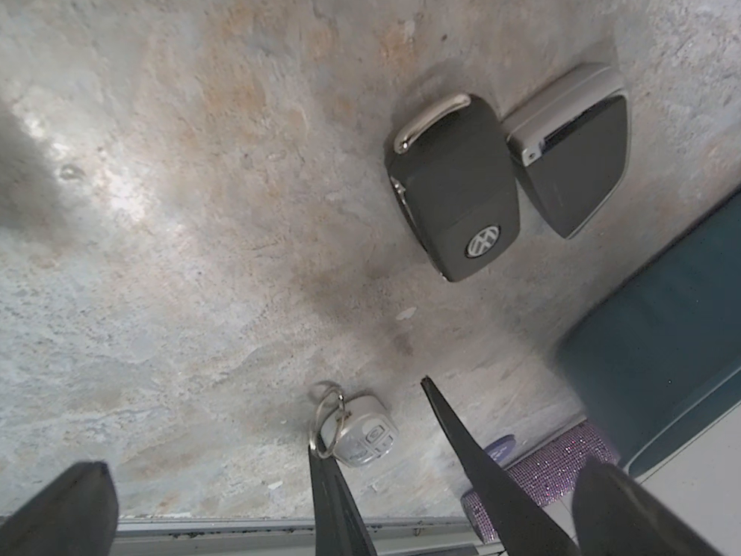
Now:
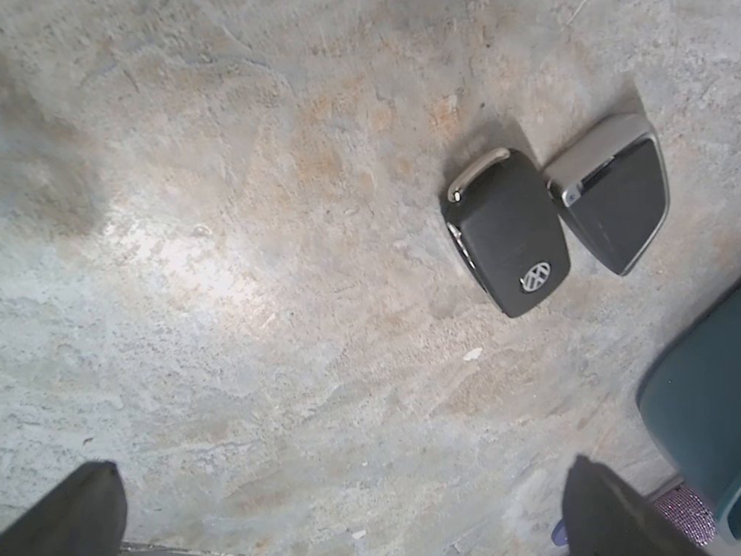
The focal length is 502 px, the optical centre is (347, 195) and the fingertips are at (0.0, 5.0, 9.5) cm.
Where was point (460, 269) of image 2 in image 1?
[401, 228]
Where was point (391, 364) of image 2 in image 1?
[316, 325]
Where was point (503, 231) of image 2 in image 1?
[454, 192]
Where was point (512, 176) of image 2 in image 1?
[470, 128]
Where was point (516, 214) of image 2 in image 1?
[470, 175]
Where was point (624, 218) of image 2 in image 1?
[581, 182]
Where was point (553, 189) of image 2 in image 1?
[512, 145]
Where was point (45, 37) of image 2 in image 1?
out of view
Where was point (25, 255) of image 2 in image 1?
out of view
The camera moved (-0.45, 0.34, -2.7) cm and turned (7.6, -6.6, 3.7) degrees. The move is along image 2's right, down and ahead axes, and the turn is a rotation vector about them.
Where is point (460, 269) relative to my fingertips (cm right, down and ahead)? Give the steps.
Match in image 1: (401, 228)
Lens distortion: small
Corrected for the turn = (401, 228) rotated by (-7.6, 6.6, -3.7) degrees = (466, 292)
Shift in y = 292 - 269 = 23 px
Pixels from centre = 292 - 195 = 97 px
Depth = (focal length · move down - pixels from centre · move ahead) / shift = (502 · 0.34 - 97 · (-2.7)) / 23 = (170.68 - (-261.9)) / 23 = 432.58 / 23 = 18.8 cm
Right of the camera ≈ 4.3 cm
Down from the camera ≈ 2.6 cm
Offset = (right, down, depth) - fingertips = (4.3, 2.6, 18.8) - (0.0, 5.0, 9.5) = (4.3, -2.4, 9.3) cm
Would the fingertips close on that exact spot? no
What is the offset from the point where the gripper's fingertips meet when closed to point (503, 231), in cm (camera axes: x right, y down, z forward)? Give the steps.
Match in image 1: (454, 192)
Lens distortion: small, but non-square pixels can throw off triangulation
Depth by eye ≈ 15.9 cm
Right of the camera = (x - centre x) · depth / focal length = (503 - 347) · 15.9 / 502 = 4.9 cm
Down from the camera = (y - centre y) · depth / focal length = (231 - 195) · 15.9 / 502 = 1.1 cm
Offset = (right, down, depth) - fingertips = (4.9, 1.1, 15.9) - (0.0, 5.0, 9.5) = (4.9, -3.9, 6.4) cm
Would the fingertips close on that exact spot? no
